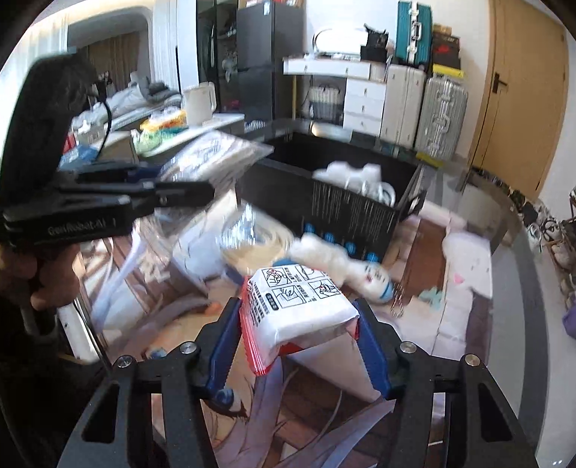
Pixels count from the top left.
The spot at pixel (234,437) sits 9.6 centimeters from the camera.
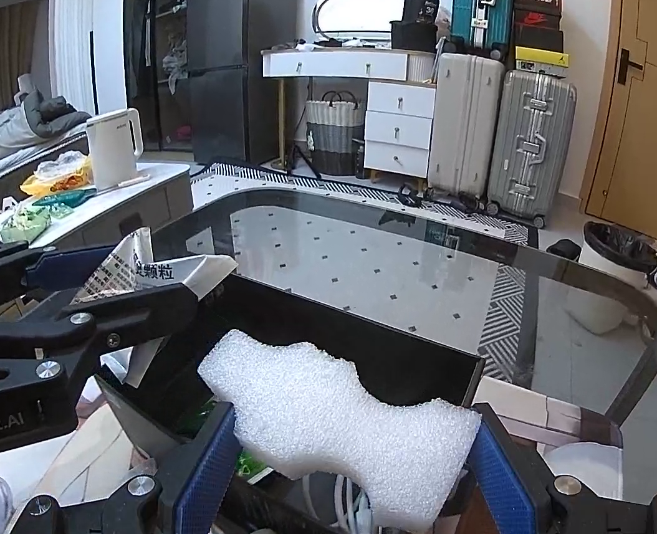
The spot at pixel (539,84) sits 135.7 centimeters from the camera.
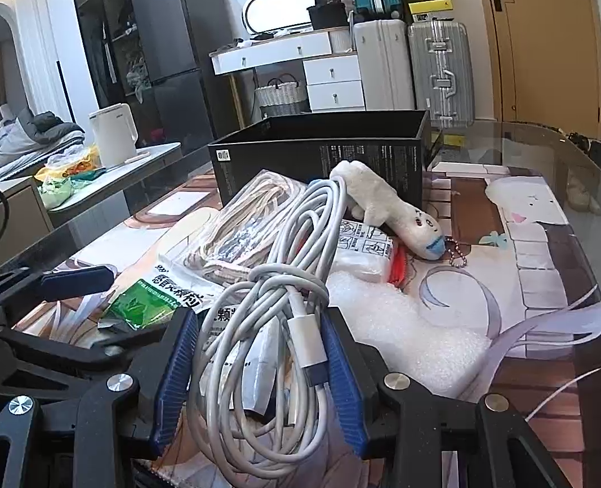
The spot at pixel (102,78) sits 248.2 centimeters from the camera.
